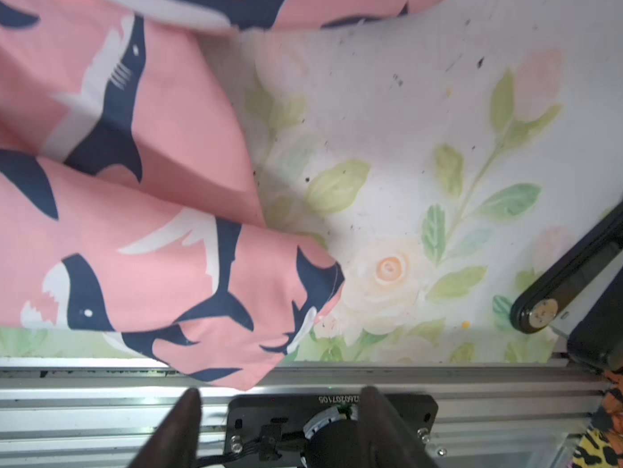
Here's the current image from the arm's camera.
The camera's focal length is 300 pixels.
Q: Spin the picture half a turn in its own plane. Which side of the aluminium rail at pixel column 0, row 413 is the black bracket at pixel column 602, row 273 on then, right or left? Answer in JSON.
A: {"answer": "left"}
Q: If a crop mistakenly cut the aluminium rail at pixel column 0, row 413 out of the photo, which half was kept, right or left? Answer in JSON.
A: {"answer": "right"}
